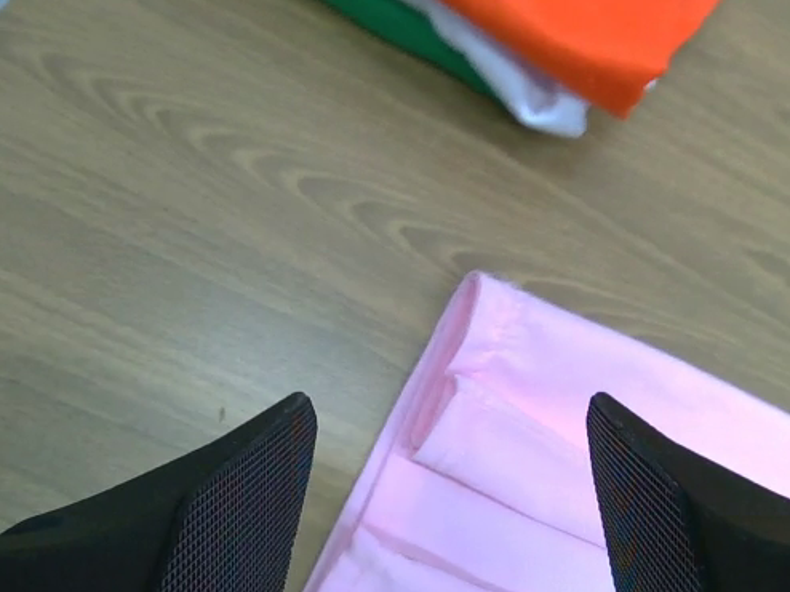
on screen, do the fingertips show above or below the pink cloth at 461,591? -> Above.
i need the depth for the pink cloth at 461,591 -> Roughly 26.1 cm.
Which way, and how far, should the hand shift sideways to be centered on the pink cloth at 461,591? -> Right 0.1 cm.
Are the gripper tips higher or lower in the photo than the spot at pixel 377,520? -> Higher.
